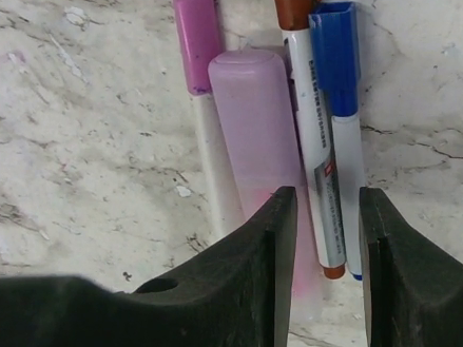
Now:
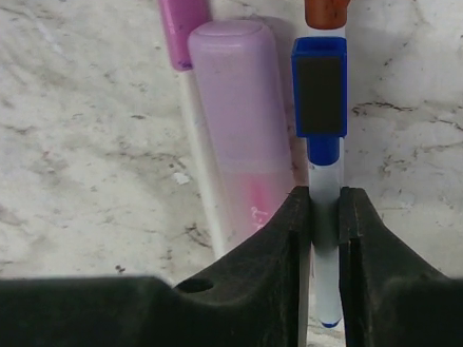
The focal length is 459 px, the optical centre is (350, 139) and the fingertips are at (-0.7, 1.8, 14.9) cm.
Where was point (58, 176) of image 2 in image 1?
[74, 187]
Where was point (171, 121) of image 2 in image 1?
[174, 139]
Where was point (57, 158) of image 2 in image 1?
[73, 170]
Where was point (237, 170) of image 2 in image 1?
[250, 185]
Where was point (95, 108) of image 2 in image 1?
[108, 125]
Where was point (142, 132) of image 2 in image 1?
[149, 148]
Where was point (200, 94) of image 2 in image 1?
[219, 116]
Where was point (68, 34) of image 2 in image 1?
[86, 59]
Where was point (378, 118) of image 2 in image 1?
[360, 140]
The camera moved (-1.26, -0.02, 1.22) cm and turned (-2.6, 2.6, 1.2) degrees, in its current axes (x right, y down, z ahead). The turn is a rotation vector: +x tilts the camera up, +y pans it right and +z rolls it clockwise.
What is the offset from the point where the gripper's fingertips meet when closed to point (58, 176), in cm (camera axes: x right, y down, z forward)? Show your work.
Match in image 1: (74, 187)
Lens distortion: too large to triangulate
Depth by eye ≈ 17.5 cm
Right of the camera ≈ -11.3 cm
Down from the camera ≈ 1.4 cm
Offset = (right, down, depth) − fingertips = (-11.3, 1.4, 17.5) − (-0.7, 1.8, 14.9) = (-10.6, -0.4, 2.6) cm
If I closed now, would that point be between the fingertips? no
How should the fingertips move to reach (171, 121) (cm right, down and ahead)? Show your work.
Match in image 1: (174, 139)
Lens distortion: small
Without the rotation = (174, 139) rotated by (2.6, -2.6, -1.2) degrees = (149, 122)
Disparity in x = 149 − 171 = -22 px
Pixels from centre = 149 − 350 = -201 px
Depth = (focal length × move right − pixels from centre × move ahead) / disparity = (459 × (-1.26) − (-201) × 1.22) / (-22) = (-578.34 − (-245.22)) / (-22) = -333.12 / (-22) = 15.1 cm
Right of the camera = (x − centre x) × depth / focal length = (171 − 350) × 15.1 / 459 = -5.9 cm
Down from the camera = (y − centre y) × depth / focal length = (121 − 139) × 15.1 / 459 = -0.6 cm
Offset = (right, down, depth) − fingertips = (-5.9, -0.6, 15.1) − (-0.7, 1.8, 14.9) = (-5.2, -2.4, 0.2) cm
If I closed now, would that point be between the fingertips? no
